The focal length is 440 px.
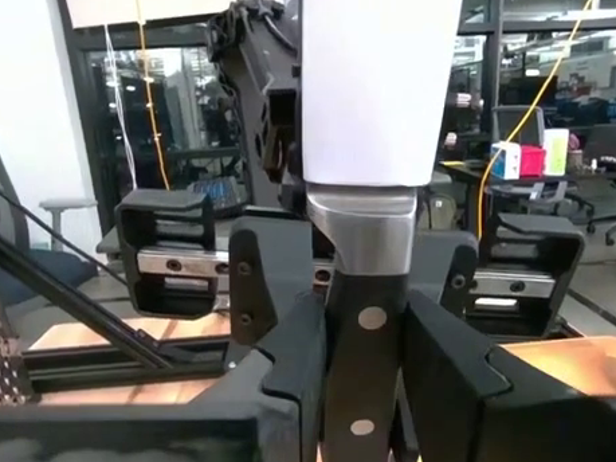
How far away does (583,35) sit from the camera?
11.057ft

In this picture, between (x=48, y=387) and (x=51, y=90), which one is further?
(x=51, y=90)

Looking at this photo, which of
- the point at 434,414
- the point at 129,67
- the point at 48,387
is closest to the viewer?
the point at 434,414

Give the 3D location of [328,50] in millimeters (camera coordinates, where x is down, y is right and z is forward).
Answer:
(-32, 4, 77)

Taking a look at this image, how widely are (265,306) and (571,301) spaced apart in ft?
9.58

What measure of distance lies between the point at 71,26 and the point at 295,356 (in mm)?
3633

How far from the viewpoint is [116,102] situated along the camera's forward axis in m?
3.21

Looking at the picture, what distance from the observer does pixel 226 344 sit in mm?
582

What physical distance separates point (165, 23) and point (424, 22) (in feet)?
11.12

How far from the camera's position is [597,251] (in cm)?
320.8

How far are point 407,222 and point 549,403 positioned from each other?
0.154 ft

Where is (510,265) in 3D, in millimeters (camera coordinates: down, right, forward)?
(14, 85, 177)

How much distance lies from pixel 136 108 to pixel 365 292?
11.681 ft

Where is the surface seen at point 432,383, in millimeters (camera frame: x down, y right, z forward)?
(27, 22, 74)

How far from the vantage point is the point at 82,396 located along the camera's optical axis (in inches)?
20.35

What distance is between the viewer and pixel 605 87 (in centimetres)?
338.7

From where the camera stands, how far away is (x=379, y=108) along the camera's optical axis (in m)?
0.08

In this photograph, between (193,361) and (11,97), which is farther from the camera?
(11,97)

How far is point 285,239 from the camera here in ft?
0.51

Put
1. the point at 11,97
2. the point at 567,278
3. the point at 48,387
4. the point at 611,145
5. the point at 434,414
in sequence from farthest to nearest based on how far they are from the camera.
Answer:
1. the point at 11,97
2. the point at 611,145
3. the point at 48,387
4. the point at 567,278
5. the point at 434,414

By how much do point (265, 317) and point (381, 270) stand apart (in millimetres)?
89

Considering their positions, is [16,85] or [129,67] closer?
[16,85]

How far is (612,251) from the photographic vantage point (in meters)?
3.17
